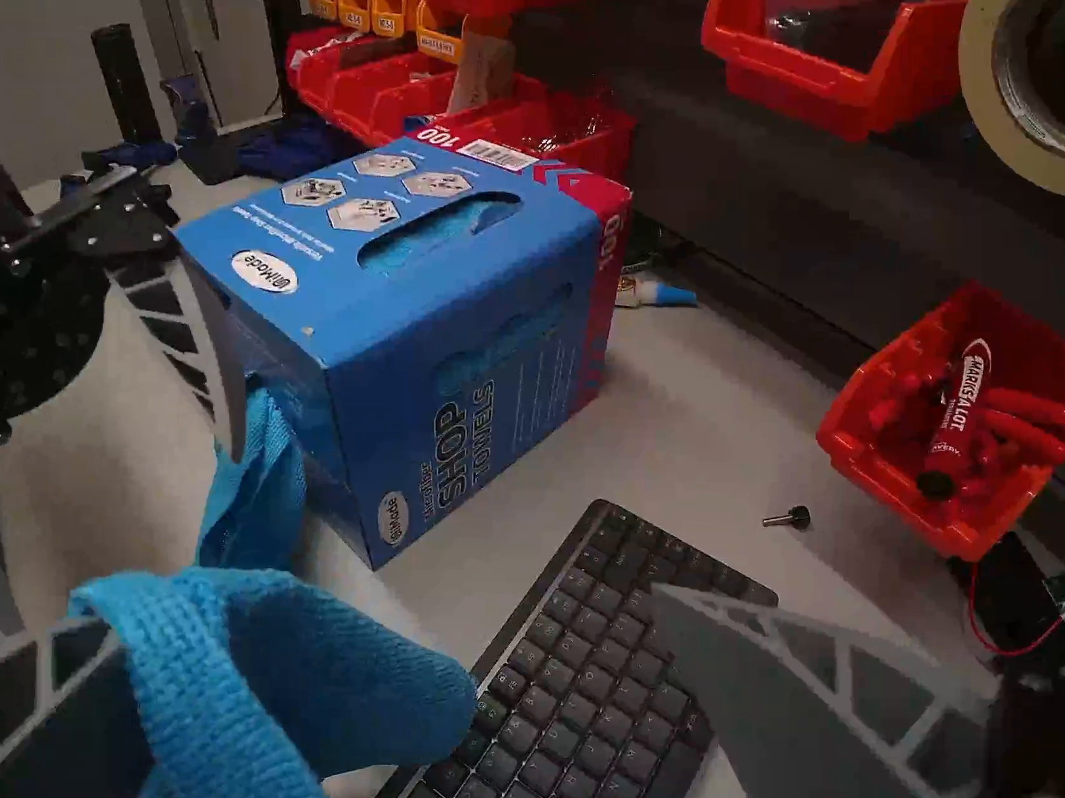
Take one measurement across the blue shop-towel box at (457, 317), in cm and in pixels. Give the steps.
Physical size ≈ 24.4 cm
Edge pixels: (369, 152), (529, 450)
Size in pixels = √((529 − 369)² + (450 − 152)²) = 338 px
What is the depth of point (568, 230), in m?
0.36
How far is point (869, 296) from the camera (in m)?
0.42
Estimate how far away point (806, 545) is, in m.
0.40
